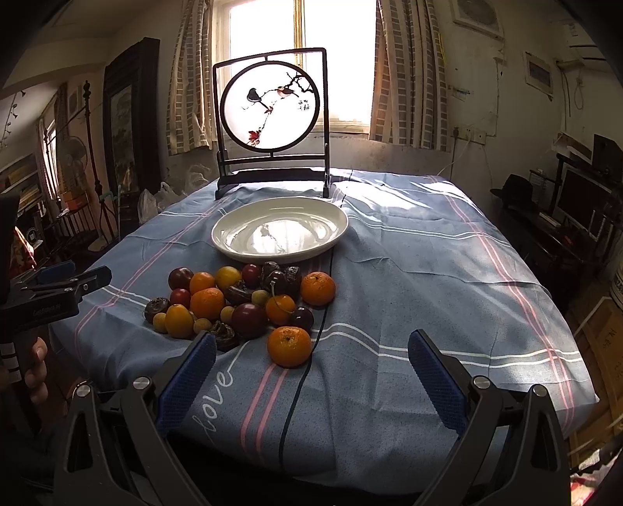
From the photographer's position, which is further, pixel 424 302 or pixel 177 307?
pixel 424 302

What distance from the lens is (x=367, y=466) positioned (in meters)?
0.132

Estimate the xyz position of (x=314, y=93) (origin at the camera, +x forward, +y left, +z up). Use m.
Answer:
(0.574, -0.004, 0.503)

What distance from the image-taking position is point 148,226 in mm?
527

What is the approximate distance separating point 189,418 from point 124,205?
204.4cm

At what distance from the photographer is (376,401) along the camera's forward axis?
0.177 m

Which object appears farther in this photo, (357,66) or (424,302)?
(357,66)

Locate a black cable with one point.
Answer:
(303,380)

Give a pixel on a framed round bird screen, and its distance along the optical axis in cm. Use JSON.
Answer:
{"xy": [271, 112], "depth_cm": 60.5}

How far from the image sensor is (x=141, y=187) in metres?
1.374

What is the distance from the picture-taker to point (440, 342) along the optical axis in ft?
0.758

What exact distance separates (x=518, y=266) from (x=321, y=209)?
42.8cm

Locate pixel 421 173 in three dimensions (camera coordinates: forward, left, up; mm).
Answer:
(1229, -636, 536)

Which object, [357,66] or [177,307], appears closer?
[177,307]

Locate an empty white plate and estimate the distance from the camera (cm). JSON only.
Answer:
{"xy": [280, 229], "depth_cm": 46.7}

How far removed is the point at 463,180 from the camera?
1158 millimetres

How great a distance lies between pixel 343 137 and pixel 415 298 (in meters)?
1.225

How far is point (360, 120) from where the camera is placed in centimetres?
117.6

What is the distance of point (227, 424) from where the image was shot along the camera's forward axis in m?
0.162

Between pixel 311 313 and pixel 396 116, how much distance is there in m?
1.117
